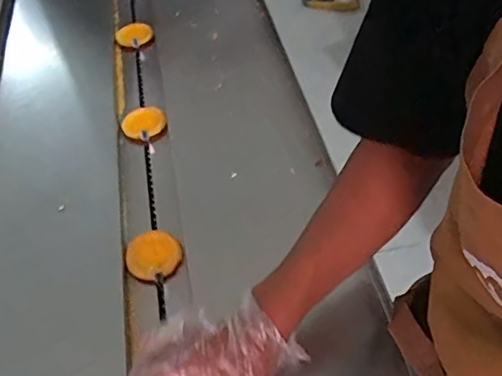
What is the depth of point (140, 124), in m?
0.82
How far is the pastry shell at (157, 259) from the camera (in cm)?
66.2
